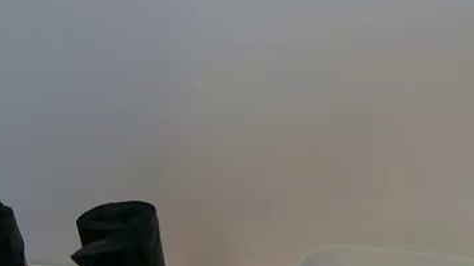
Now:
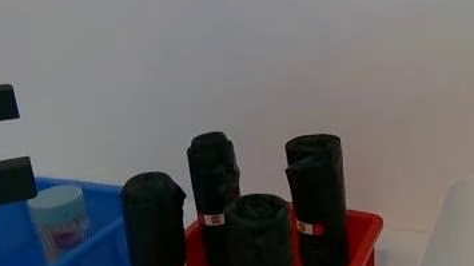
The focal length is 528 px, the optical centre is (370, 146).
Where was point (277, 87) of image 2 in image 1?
[104, 127]
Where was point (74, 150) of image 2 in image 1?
out of view
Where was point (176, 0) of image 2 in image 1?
out of view
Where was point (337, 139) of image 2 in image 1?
[151, 209]
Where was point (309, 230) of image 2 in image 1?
out of view
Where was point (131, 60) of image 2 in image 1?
out of view
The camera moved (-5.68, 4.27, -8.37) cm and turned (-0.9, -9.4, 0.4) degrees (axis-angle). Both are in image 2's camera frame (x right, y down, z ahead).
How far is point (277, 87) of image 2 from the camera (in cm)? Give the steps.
Same point in image 1: (104, 127)
Lens distortion: small
Corrected for the turn = (104, 127) rotated by (0.9, 9.4, -0.4) degrees = (205, 122)
Disparity in x = 205 − 277 = -72 px
Pixels from centre = 205 − 370 = -165 px
Depth = (focal length × move right − pixels from centre × move ahead) ÷ disparity = (528 × (-5.68) − (-165) × (-8.37)) ÷ (-72) = (-2999.04 − 1381.05) ÷ (-72) = -4380.09 ÷ (-72) = 60.8 cm
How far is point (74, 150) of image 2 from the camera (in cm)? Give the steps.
Same point in image 1: out of view, so can't triangulate
Depth ≈ 72.3 cm
